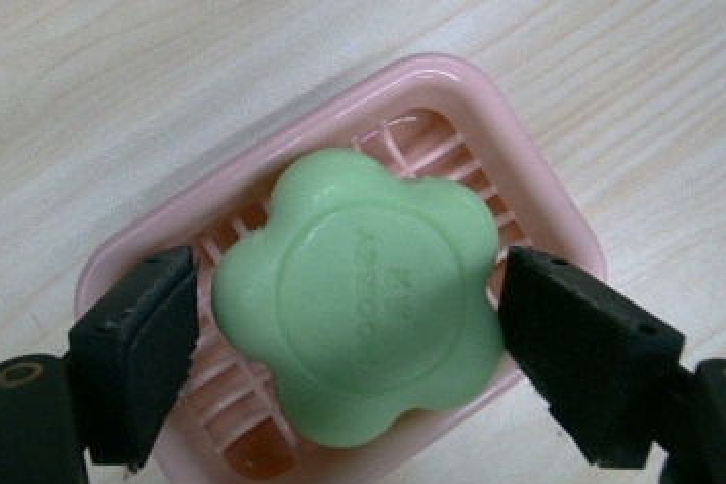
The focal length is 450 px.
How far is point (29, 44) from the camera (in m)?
0.141
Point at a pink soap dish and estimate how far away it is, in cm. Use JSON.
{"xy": [425, 117], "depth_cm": 12.9}
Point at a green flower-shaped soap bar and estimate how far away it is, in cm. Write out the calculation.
Position in the image: (349, 302)
Edges: (283, 175), (456, 404)
Span in pixels = √((456 − 283)² + (404 − 175)²) = 287 px
Actual span ≈ 6.1 cm
Distance = focal length × actual span ÷ span in pixels = 450 × 6.1 ÷ 287 = 9.6 cm
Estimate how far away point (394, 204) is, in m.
0.092
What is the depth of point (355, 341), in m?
0.091
